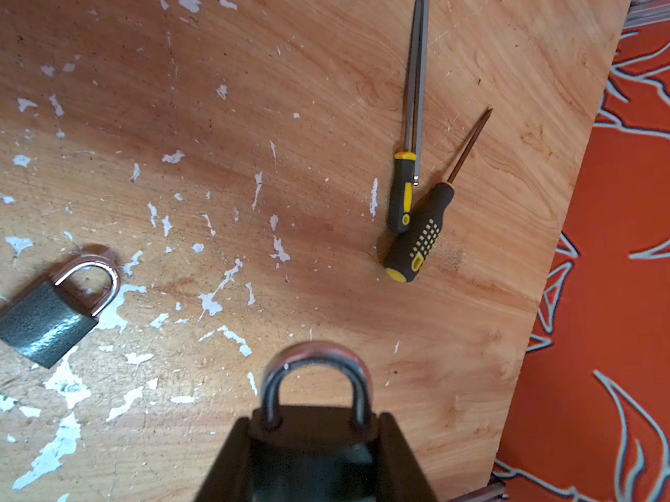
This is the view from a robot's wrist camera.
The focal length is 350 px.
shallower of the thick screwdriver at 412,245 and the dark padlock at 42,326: the dark padlock
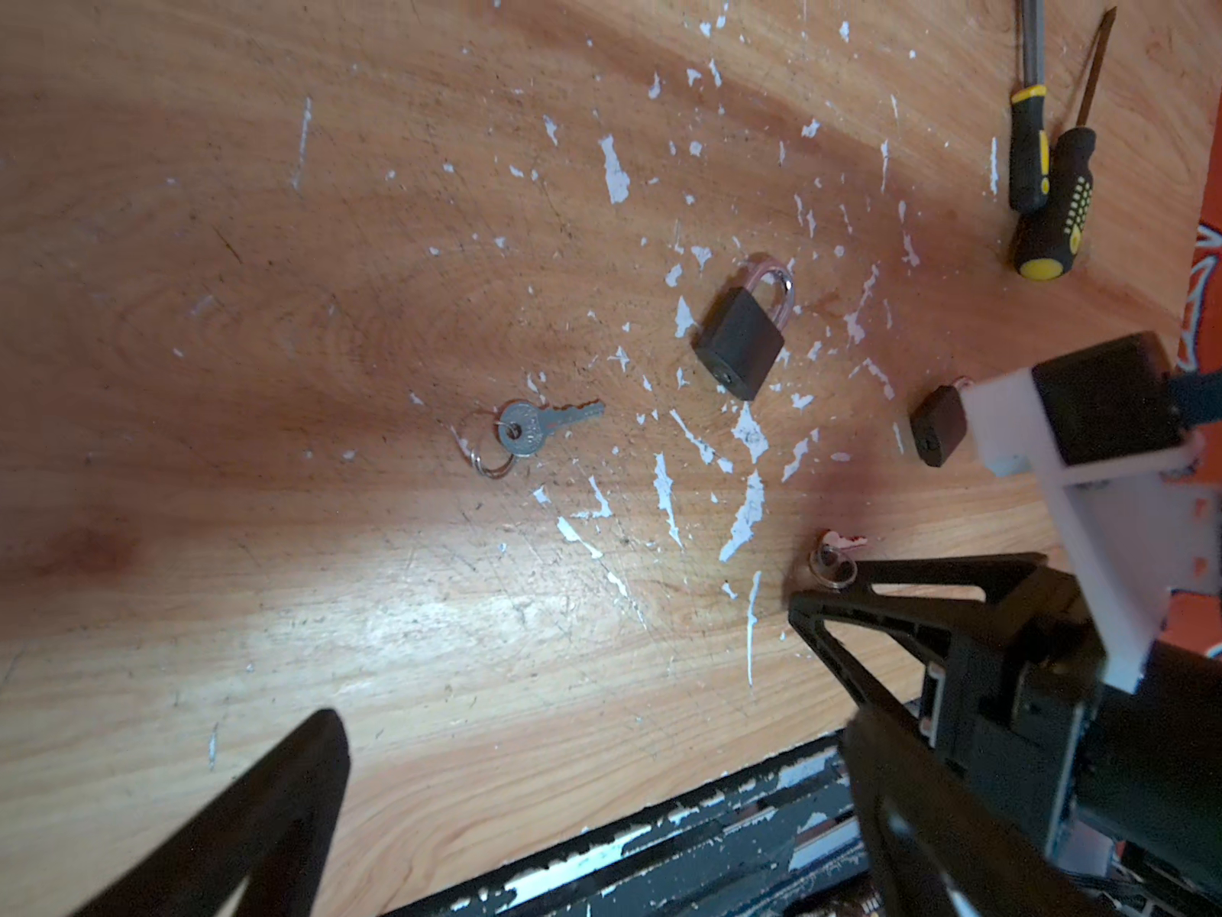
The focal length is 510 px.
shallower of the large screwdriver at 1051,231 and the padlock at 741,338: the padlock
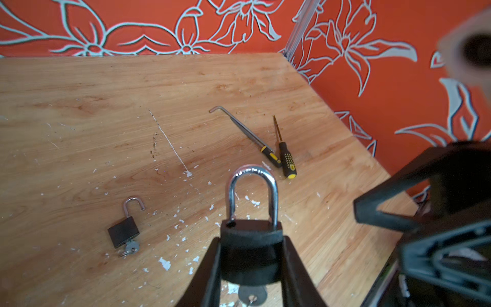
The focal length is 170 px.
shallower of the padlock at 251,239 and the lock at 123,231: the padlock
